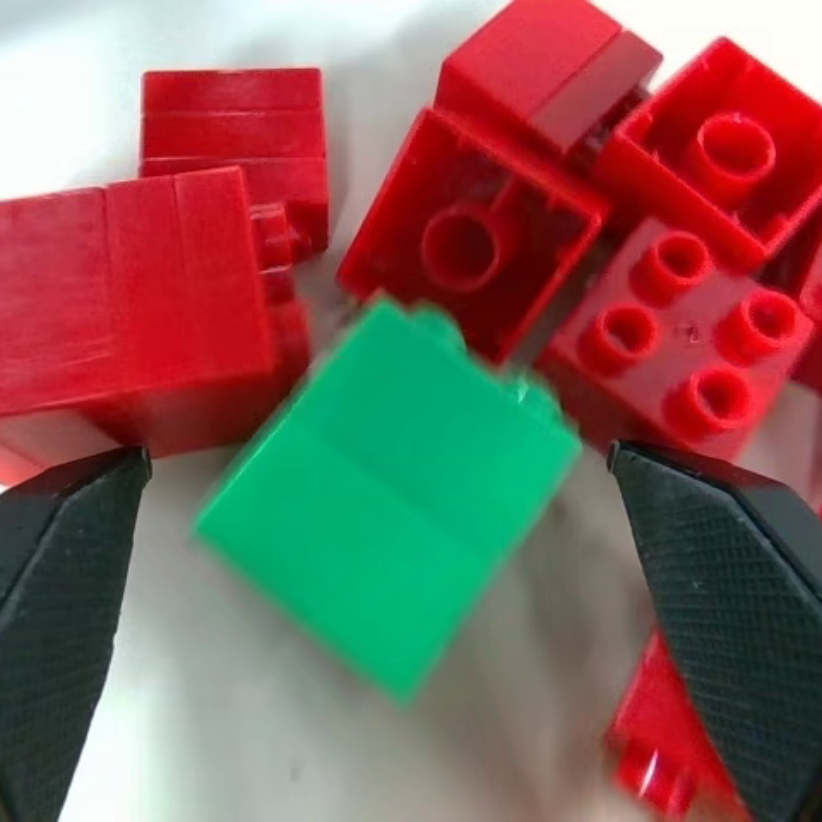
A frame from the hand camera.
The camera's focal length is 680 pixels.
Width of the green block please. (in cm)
3.4cm
